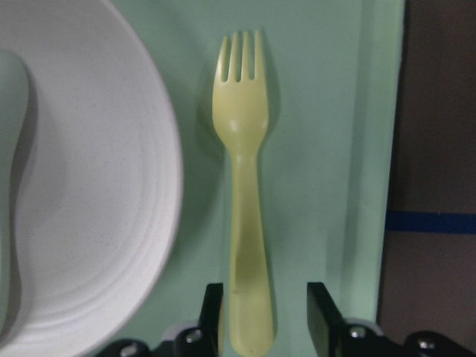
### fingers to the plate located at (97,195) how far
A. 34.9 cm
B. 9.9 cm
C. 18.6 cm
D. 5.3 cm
B.

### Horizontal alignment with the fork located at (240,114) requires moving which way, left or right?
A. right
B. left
B.

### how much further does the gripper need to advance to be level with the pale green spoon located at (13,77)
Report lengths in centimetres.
0.8 cm

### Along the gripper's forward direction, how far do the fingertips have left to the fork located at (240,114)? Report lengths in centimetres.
0.8 cm

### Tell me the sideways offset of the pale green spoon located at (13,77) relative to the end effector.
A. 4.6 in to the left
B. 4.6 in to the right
A.

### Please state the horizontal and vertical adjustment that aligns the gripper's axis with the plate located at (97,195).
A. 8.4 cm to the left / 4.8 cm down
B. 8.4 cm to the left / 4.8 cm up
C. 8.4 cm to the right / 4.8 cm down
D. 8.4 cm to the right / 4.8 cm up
B.

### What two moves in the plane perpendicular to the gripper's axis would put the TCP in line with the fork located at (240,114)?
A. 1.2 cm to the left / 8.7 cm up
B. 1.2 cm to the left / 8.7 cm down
A.

